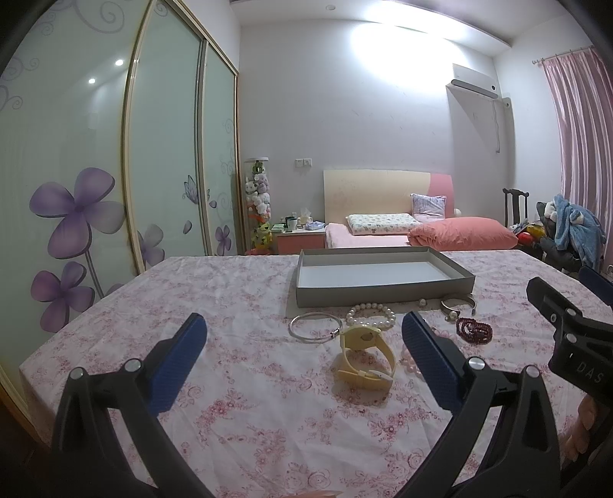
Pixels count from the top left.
Question: I'd like the distance from the camera to the point at (x=455, y=87). Reply in plain English.
Answer: I'd estimate 1.93 m.

Question: Pick the nearer of the point at (x=258, y=200) and the point at (x=346, y=295). Reply in plain English.
Answer: That's the point at (x=346, y=295).

Question: What's the distance from my viewpoint to the point at (x=149, y=148)? Reply in plain English.
Answer: Maybe 0.93 m.

Question: Is the gap between the camera and the point at (x=299, y=208) smaller than 1.1 m?
Answer: No

Question: What's the camera's distance to the point at (x=454, y=203)? Reply in plain English.
Answer: 2.25 m from the camera.

Question: Find out if the point at (x=230, y=226) is farther than 3 m from the camera
Answer: No

Question: The point at (x=346, y=295) is how far from the point at (x=455, y=87)? Reply in plain English.
Answer: roughly 3.15 m

